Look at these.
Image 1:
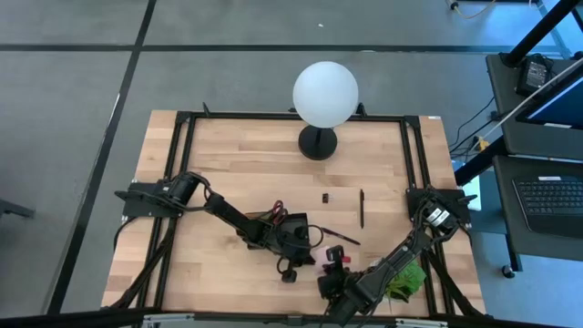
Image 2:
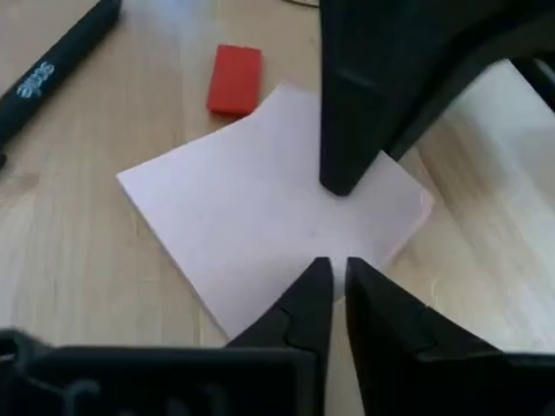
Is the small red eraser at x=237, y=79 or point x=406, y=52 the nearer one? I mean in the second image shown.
point x=406, y=52
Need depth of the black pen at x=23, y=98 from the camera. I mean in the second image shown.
145 millimeters
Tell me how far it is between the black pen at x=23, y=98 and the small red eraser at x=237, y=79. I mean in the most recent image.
81 millimeters
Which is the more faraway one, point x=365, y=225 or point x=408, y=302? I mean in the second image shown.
point x=365, y=225
